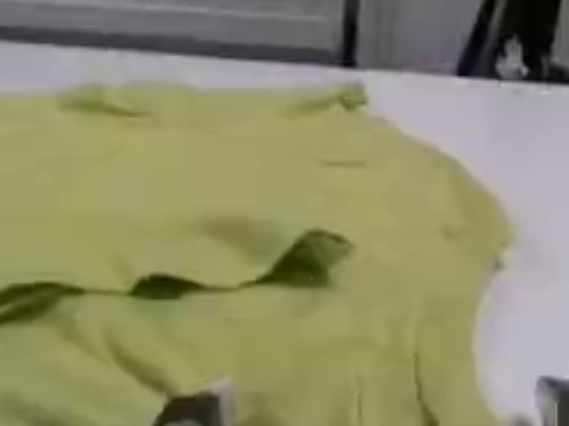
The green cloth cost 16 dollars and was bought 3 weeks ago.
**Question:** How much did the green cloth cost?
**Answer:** 16 dollars

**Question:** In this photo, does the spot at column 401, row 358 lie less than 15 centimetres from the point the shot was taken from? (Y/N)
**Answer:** N

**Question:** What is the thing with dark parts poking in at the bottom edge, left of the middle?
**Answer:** A gripper finger

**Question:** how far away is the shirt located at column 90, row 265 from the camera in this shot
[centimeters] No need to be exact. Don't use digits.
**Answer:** thirty centimetres

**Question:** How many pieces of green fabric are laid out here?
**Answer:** There is one piece of green fabric.

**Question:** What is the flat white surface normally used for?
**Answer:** Putting things on

